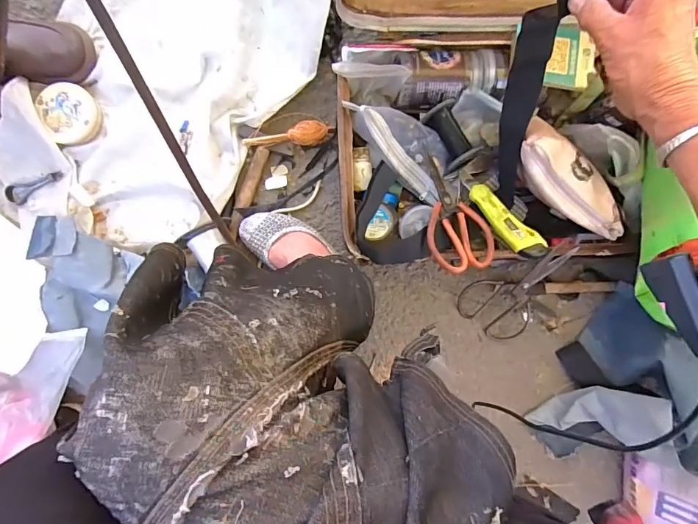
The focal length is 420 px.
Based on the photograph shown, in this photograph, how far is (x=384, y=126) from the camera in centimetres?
60.7

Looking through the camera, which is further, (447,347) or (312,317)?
(447,347)

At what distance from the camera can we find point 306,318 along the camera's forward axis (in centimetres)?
36.1

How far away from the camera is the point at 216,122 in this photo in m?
0.686

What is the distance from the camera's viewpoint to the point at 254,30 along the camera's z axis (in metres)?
0.694

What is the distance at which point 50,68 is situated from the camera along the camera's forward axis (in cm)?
72.4

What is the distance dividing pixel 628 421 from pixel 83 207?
0.934m

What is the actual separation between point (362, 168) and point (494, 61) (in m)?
0.256

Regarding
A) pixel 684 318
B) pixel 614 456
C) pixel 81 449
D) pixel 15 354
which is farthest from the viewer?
pixel 614 456

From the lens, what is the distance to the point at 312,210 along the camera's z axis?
70.5 cm

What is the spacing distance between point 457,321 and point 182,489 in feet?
1.814

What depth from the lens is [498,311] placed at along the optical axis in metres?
0.699

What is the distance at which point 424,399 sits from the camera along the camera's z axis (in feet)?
1.054

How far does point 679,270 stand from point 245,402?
0.993ft

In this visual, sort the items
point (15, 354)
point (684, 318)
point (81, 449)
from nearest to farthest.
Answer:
point (81, 449), point (684, 318), point (15, 354)

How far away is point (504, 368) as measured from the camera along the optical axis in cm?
70.6

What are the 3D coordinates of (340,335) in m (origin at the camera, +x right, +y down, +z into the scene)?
(-0.009, 0.075, 0.423)

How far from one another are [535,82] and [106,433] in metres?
0.590

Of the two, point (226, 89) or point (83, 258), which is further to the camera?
point (226, 89)

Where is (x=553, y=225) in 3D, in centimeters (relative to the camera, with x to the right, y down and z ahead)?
(34.0, -6.0, 69.2)

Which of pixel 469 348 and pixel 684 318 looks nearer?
pixel 684 318

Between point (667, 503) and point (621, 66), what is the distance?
0.633 m

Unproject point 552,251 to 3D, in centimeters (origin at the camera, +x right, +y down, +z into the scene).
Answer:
(30.4, -1.6, 62.4)
